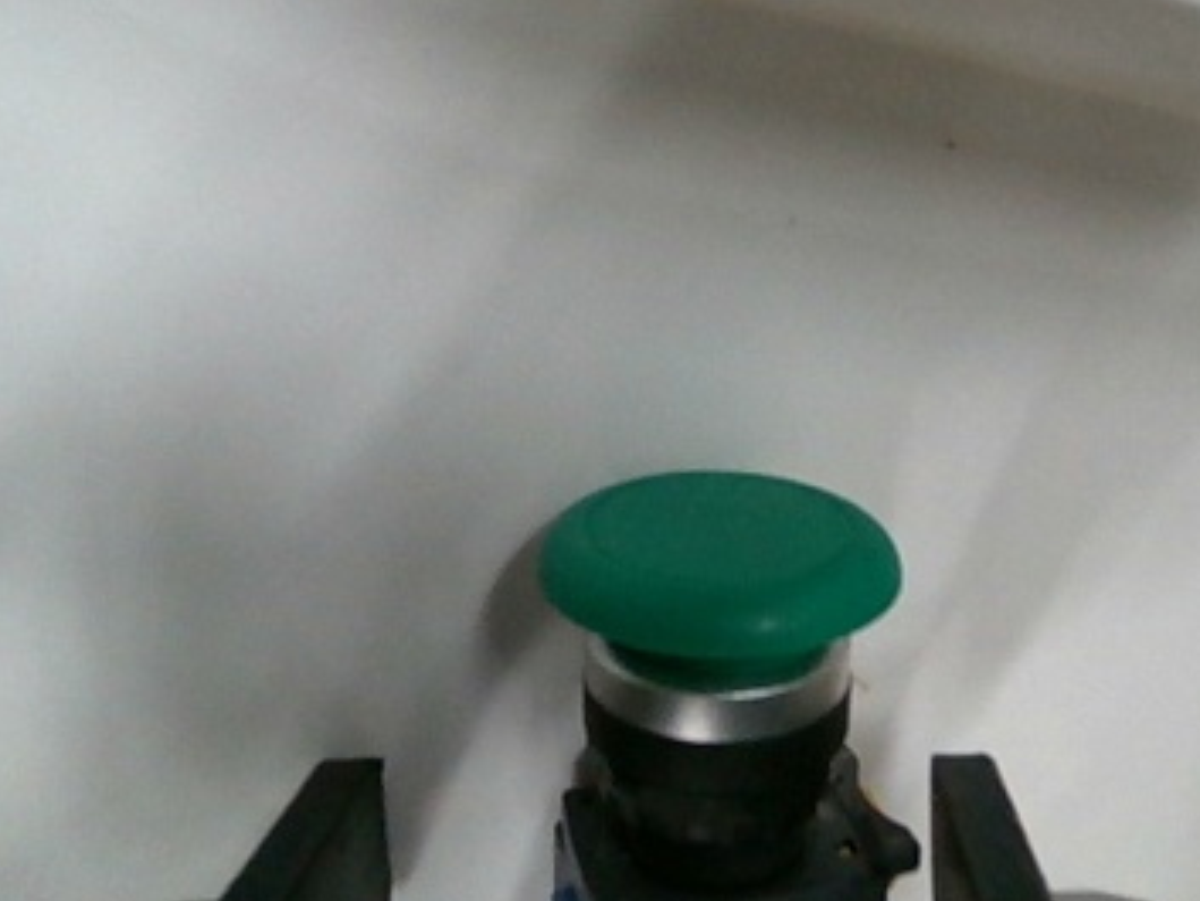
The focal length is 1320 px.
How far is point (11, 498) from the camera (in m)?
0.13
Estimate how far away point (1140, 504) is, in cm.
18.1
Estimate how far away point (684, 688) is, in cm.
13.2
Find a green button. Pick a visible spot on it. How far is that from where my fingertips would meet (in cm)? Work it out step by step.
Where the fingertips would meet: at (655, 807), depth ≈ 16.4 cm
Green button: at (722, 576), depth ≈ 13.3 cm
Forward = object depth − fingertip depth = 13.3 − 16.4 = -3.1 cm
Right of the fingertips ≈ 0.9 cm
Down from the fingertips ≈ -3.5 cm
Distance = √(forward² + right² + down²) = √((-3.1)² + 0.9² + (-3.5)²) = 4.8 cm
